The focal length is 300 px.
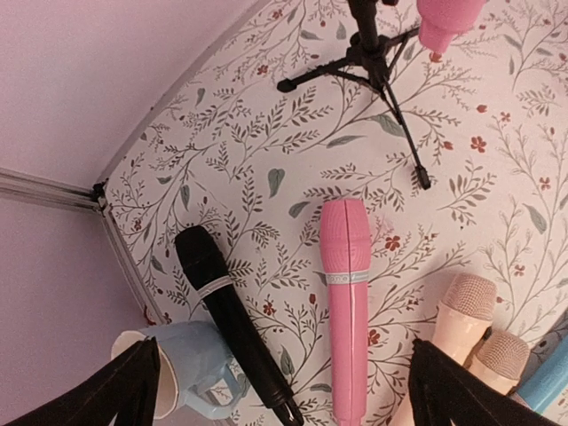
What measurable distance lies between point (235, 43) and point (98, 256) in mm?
381

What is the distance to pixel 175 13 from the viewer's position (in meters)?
0.326

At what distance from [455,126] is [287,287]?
230 mm

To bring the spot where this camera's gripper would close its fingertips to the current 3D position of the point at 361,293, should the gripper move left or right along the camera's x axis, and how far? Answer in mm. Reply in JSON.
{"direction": "right", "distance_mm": 66}

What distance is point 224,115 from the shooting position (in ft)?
1.154

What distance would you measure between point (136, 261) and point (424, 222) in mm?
353

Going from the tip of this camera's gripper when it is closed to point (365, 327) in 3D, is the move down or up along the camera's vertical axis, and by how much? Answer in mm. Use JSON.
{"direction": "down", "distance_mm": 48}

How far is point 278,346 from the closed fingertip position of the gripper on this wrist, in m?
0.213

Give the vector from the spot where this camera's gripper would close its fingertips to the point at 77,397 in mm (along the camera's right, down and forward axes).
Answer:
(-52, -4, -39)

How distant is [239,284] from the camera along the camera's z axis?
0.314m

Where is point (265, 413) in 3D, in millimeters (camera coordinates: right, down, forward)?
(-17, 224, 281)

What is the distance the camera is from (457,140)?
0.251m

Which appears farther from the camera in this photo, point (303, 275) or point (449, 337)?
point (303, 275)

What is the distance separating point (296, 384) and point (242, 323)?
0.087 metres

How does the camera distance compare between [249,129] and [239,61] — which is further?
[239,61]

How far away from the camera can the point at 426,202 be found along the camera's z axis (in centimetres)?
25.6

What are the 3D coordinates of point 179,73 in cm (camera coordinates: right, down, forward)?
(-15.0, -20.0, 39.9)

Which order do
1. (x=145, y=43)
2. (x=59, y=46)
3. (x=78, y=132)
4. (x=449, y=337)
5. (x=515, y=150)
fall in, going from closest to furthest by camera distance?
(x=449, y=337) → (x=515, y=150) → (x=59, y=46) → (x=145, y=43) → (x=78, y=132)

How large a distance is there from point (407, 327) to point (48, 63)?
19.20 inches

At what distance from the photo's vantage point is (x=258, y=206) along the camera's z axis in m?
0.318

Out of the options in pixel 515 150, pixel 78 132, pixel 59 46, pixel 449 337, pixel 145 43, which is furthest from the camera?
pixel 78 132

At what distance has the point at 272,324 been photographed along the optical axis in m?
0.294

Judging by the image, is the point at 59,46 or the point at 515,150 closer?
the point at 515,150

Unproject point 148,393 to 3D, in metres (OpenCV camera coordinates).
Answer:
(-0.045, 0.063, 0.083)

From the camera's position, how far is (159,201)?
1.221ft

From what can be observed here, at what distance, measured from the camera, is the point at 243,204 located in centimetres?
32.5

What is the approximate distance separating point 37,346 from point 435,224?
42.8 cm
